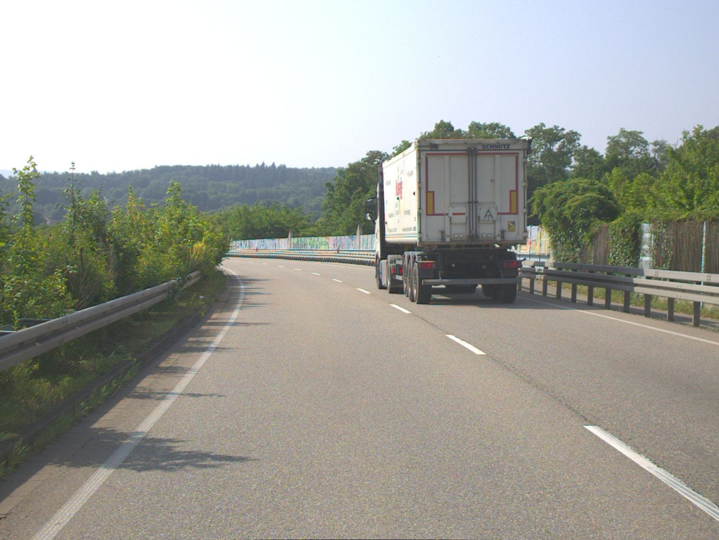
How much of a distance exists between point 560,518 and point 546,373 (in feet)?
29.2

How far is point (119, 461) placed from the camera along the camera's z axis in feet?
35.4

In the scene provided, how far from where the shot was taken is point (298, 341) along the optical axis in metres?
23.0

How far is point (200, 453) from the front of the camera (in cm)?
1122

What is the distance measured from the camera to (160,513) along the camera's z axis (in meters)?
8.77

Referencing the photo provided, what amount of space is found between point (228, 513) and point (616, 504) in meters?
2.27

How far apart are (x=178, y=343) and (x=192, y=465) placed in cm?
1126

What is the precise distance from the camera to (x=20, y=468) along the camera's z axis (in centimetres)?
1016

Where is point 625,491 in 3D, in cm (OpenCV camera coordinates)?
(163, 135, 948)

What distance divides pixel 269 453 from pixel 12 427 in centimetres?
188

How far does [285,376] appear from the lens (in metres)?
17.3

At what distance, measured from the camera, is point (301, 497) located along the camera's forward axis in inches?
364

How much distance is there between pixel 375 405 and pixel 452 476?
4131 mm

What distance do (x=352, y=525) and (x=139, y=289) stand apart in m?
14.6

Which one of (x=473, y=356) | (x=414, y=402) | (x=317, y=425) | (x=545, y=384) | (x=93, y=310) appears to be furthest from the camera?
(x=473, y=356)

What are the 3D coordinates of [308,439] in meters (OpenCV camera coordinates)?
(-0.40, 1.30, 11.95)

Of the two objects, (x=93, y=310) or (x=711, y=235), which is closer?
(x=93, y=310)

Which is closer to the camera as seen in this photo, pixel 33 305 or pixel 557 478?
pixel 557 478

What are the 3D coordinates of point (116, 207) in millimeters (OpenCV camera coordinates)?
(-4161, -1068, 26309)

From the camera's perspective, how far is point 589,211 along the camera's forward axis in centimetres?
5132

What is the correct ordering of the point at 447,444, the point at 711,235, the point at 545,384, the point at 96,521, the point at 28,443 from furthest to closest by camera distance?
the point at 711,235 → the point at 545,384 → the point at 447,444 → the point at 28,443 → the point at 96,521

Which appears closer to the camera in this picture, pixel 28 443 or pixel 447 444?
pixel 28 443

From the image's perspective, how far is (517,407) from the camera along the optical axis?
1397 cm
